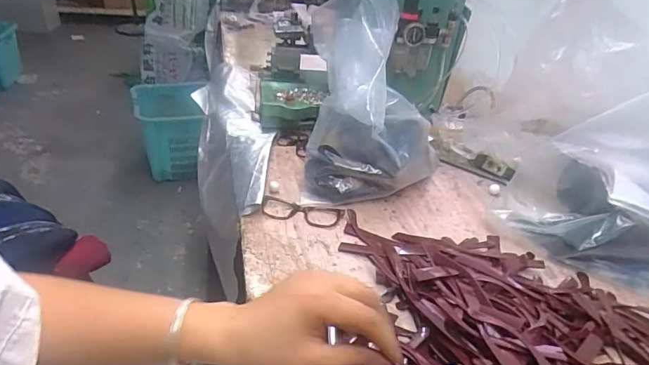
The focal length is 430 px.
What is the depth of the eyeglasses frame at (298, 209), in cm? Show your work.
Edge pixels: (260, 205), (341, 220)
Physical size ≈ 15.2 cm
Apparent size = √((341 - 260)² + (220 - 205)²) = 82 px
Distance = focal length · physical size / apparent size = 430 · 15.2 / 82 = 79.7 cm
